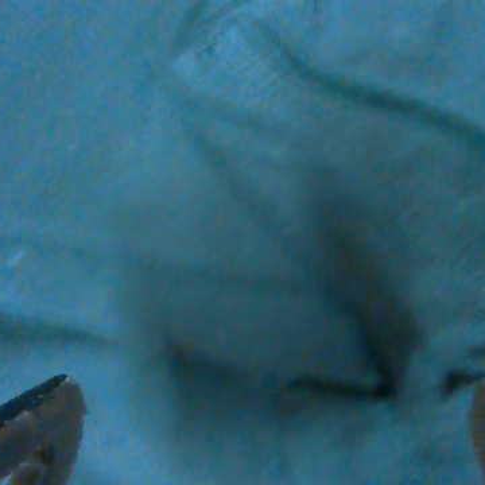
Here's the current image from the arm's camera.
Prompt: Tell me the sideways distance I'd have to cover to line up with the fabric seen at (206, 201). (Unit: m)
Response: left: 0.023

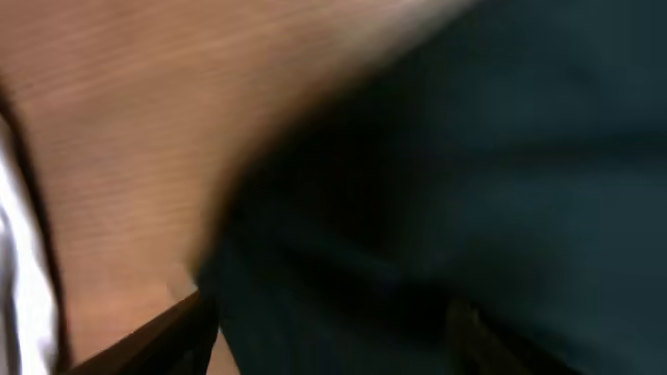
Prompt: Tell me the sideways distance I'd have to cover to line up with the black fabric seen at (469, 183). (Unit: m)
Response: right: 0.049

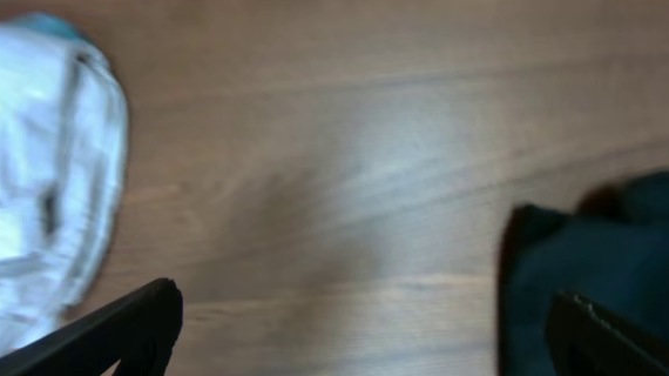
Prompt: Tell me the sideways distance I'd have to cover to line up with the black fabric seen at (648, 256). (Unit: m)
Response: right: 0.277

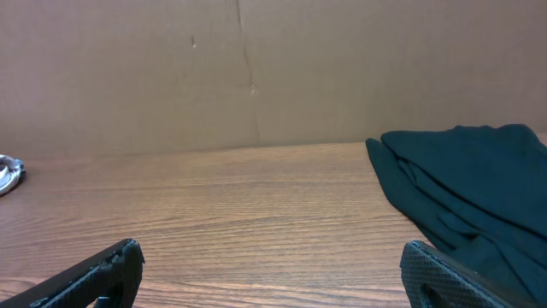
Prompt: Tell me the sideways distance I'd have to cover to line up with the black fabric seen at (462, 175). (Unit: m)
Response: right: 0.286

